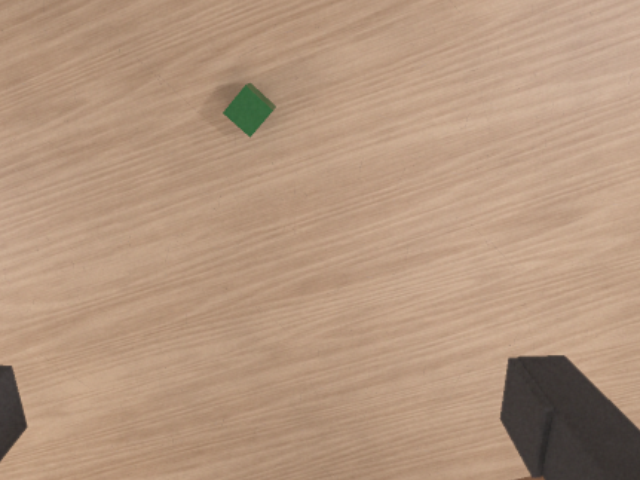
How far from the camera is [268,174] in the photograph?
0.353 metres

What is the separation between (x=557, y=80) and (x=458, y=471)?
0.342 meters

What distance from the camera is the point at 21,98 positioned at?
0.335 meters

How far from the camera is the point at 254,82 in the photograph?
33.0cm

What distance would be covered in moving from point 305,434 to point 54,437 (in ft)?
0.754

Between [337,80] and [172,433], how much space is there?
334 mm

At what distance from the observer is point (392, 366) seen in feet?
1.349

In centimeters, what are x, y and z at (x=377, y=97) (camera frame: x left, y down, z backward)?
(-3.9, -9.6, -33.3)

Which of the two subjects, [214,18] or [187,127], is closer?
[214,18]

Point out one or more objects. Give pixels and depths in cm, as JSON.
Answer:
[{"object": "cube", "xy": [250, 109], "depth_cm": 31.4}]

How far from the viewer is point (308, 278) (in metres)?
0.383

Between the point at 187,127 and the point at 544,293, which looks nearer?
the point at 187,127

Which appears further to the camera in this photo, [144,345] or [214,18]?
[144,345]

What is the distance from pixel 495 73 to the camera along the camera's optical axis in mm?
327

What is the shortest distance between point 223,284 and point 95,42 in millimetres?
190

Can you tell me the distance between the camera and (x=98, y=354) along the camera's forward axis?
41.0 centimetres

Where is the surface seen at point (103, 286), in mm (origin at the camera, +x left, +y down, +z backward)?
(172, 36, -387)

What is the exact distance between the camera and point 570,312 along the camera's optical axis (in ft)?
1.284
